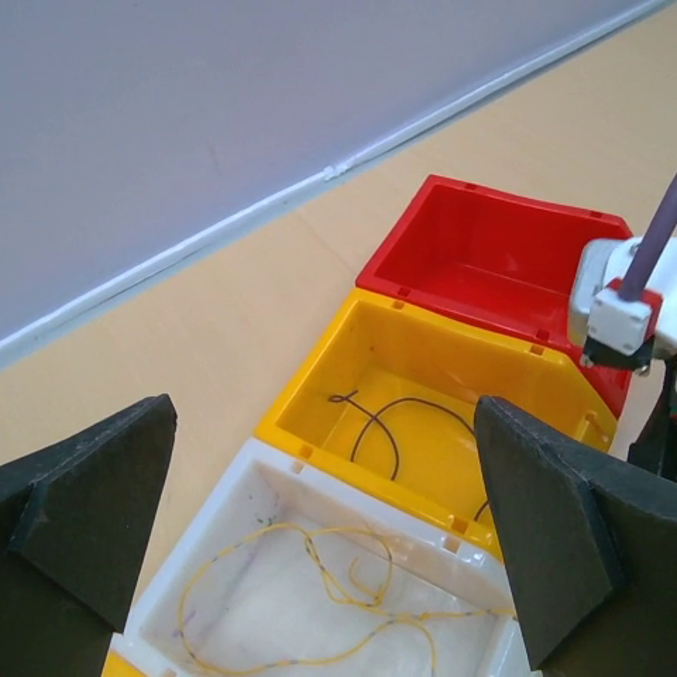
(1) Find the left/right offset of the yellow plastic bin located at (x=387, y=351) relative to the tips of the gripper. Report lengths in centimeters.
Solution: Right 3.6 centimeters.
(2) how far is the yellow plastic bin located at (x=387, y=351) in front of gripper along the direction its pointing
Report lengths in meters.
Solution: 0.161 meters.
